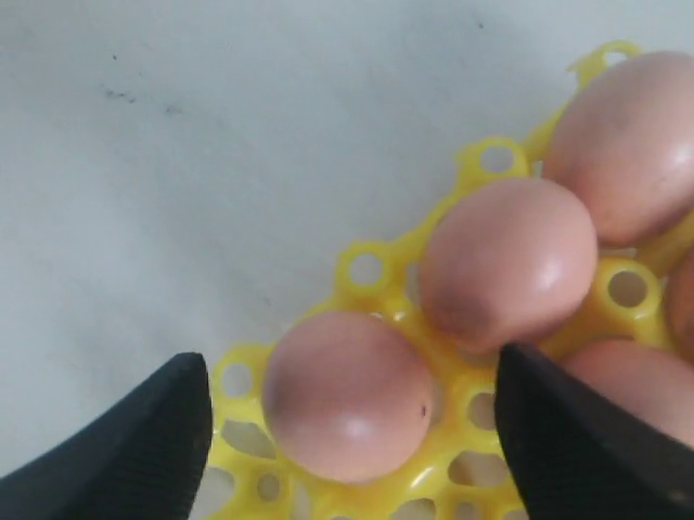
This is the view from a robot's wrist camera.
What depth would a depth sensor at the camera report for the spot at pixel x=184, y=413?
10.3 centimetres

I'd like the distance from the camera to the spot at pixel x=65, y=278.
21.2 centimetres

What's the distance to the smooth orange-brown egg @ x=348, y=394 from the camera position?
12.3 centimetres

